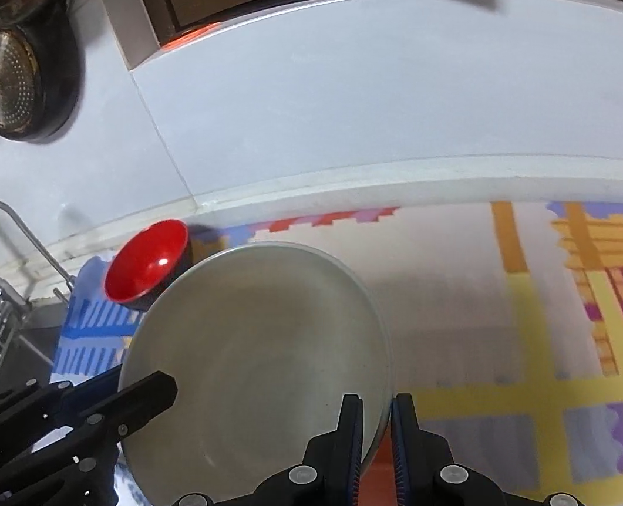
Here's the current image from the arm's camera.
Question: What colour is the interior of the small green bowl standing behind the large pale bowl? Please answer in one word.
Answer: Red

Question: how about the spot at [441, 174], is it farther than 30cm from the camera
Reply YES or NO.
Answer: YES

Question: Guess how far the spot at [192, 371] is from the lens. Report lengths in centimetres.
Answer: 16.0cm

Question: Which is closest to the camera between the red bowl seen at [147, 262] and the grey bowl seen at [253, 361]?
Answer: the grey bowl

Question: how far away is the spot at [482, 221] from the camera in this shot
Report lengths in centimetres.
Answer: 34.5cm

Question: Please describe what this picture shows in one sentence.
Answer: Black robotic grippers are positioned around a large, pale bowl on a colourful patterned surface, with a smaller bowl with a red interior behind it and part of a sink to the left.

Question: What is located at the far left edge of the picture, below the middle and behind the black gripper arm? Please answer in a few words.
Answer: A metal sink

